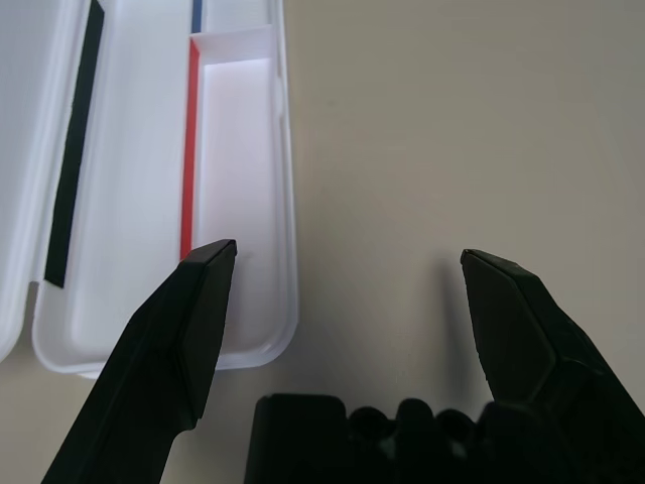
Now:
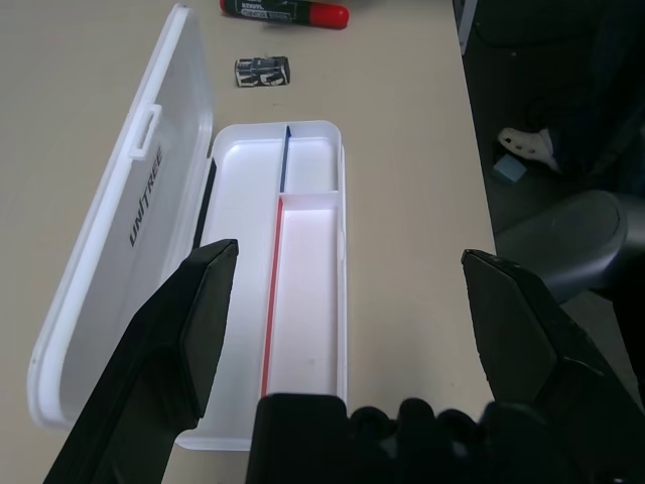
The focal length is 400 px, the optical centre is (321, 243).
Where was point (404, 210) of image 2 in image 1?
[599, 189]
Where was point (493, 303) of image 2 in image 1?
on the gripper
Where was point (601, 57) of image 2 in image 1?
out of view
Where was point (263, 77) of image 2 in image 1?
out of view
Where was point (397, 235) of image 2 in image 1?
[579, 230]
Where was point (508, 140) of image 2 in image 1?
out of view
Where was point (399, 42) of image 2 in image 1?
out of view
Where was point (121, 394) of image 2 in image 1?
on the gripper
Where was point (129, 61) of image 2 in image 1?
out of view
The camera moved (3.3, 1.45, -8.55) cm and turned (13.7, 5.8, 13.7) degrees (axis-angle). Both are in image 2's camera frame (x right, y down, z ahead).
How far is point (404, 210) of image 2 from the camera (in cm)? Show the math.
In image 1: (599, 189)
Lens distortion: small
Without the rotation = (599, 189) rotated by (-13.7, -5.8, -13.7) degrees = (530, 230)
Parallax in x = 530 - 404 = 126 px
Pixels from centre = 530 - 321 = 209 px
Depth = (focal length * move right - pixels from centre * move ahead) / parallax = (400 * 3.3 - 209 * (-8.55)) / 126 = (1320 - (-1786.95)) / 126 = 3106.95 / 126 = 24.7 cm
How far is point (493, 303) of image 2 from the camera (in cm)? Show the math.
In image 1: it moves with the camera, so can't triangulate
Depth by eye ~ 10.1 cm
